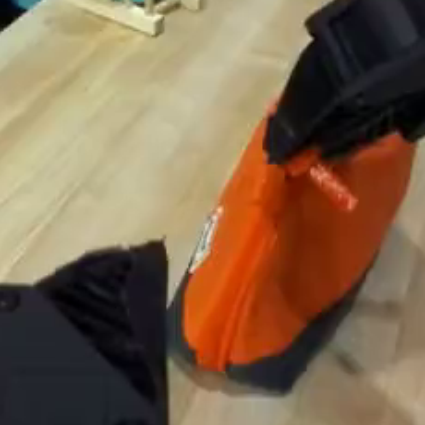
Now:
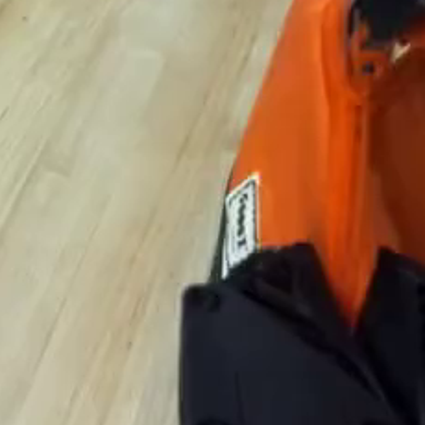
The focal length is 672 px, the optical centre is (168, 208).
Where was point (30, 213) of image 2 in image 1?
[70, 218]
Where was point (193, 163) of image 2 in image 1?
[190, 206]
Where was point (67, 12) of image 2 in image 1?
[117, 90]
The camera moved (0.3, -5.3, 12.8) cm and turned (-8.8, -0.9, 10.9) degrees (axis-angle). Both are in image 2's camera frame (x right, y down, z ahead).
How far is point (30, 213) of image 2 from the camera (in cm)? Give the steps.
Match in image 1: (70, 218)
Lens distortion: small
Without the rotation = (70, 218) rotated by (8.8, 0.9, -10.9) degrees = (74, 132)
Disparity in y = 132 - 213 = -81 px
Pixels from centre = 132 - 208 = -76 px
Depth = (focal length * move down - pixels from centre * move ahead) / disparity = (672 * (-5.3) - (-76) * 12.8) / (-81) = (-3561.6 - (-972.8)) / (-81) = -2588.8 / (-81) = 32.0 cm
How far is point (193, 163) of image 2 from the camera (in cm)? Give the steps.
Match in image 1: (190, 206)
Lens distortion: small
Without the rotation = (190, 206) rotated by (8.8, 0.9, -10.9) degrees = (190, 97)
Disparity in y = 97 - 163 = -66 px
Pixels from centre = 97 - 208 = -111 px
Depth = (focal length * move down - pixels from centre * move ahead) / disparity = (672 * (-5.3) - (-111) * 12.8) / (-66) = (-3561.6 - (-1420.8)) / (-66) = -2140.8 / (-66) = 32.4 cm
